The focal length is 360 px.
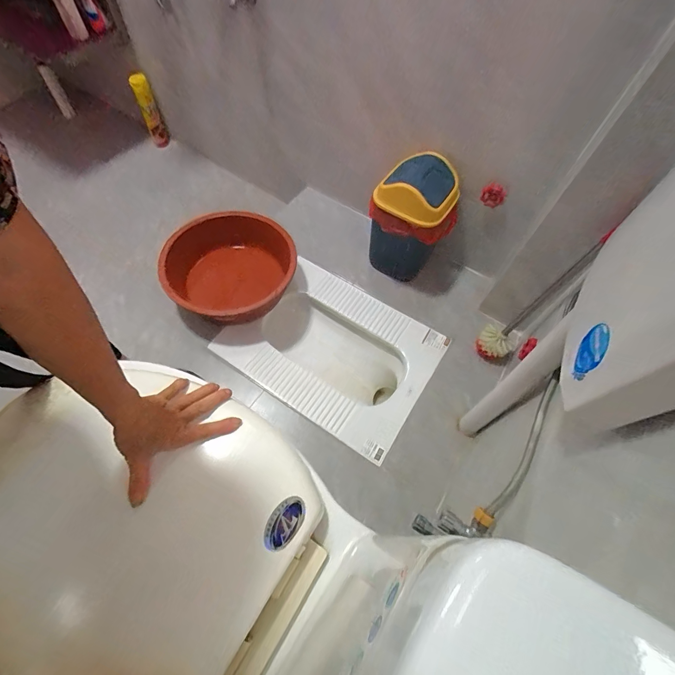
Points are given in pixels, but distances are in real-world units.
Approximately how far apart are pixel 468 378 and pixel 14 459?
0.952 metres

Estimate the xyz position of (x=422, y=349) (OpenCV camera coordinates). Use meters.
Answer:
(0.264, 0.038, 1.114)

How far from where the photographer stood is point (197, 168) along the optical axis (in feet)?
5.185

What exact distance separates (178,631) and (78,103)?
1.976 m

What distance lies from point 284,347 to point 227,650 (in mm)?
872

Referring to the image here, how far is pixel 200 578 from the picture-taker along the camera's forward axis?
417 mm

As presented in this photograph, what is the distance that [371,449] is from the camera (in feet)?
3.040

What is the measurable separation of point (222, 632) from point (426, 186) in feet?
3.603

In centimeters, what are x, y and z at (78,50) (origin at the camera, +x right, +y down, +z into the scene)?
(-98.9, -109.3, 136.9)

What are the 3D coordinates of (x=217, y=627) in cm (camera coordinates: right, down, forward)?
(-12.9, 31.2, 38.7)

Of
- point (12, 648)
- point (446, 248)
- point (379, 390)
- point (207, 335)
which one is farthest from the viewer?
point (446, 248)

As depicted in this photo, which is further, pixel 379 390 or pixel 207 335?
pixel 379 390

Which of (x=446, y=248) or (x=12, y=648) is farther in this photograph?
(x=446, y=248)

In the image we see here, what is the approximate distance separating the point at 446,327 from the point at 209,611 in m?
0.898

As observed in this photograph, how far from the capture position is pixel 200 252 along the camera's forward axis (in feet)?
3.751

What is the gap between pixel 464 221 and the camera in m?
1.180

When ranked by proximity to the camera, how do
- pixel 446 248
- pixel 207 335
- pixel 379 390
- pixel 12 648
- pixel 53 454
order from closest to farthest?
pixel 12 648
pixel 53 454
pixel 207 335
pixel 379 390
pixel 446 248

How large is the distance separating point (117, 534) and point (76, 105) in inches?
73.15

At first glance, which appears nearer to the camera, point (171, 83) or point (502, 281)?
point (502, 281)

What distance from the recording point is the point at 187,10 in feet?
3.551

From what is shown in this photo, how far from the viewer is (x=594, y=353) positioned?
0.380 meters

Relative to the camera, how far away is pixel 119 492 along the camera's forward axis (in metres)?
0.449

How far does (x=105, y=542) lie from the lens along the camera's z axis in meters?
0.421
